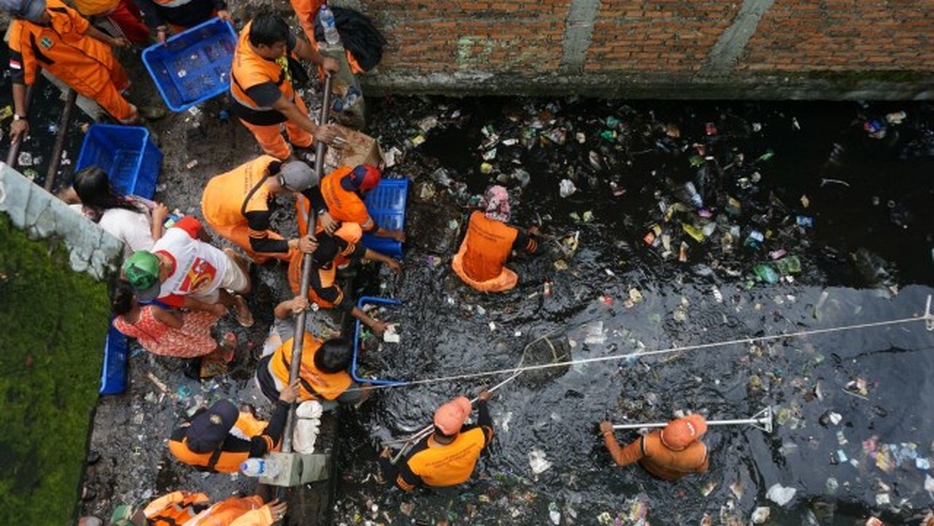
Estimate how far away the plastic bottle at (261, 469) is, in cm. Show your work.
Edge pixels: (239, 467), (277, 467)
Actual size ≈ 23.7 cm
Size in pixels = 277 - 239 = 38 px
Focal length ≈ 580 px
Depth = focal length × actual size / size in pixels = 580 × 23.7 / 38 = 361.7 cm
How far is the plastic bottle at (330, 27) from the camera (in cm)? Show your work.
Edge pixels: (322, 4), (334, 45)
Actual size ≈ 35.5 cm
Size in pixels = √((334 - 322)² + (45 - 4)²) = 43 px
Depth = focal length × actual size / size in pixels = 580 × 35.5 / 43 = 478.8 cm
